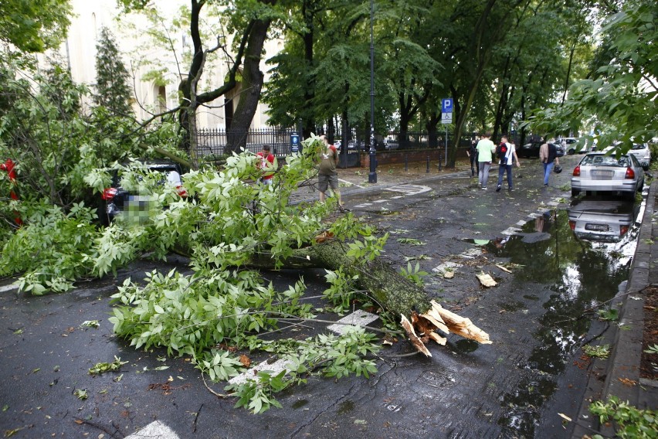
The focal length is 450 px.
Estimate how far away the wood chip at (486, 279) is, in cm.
648.0
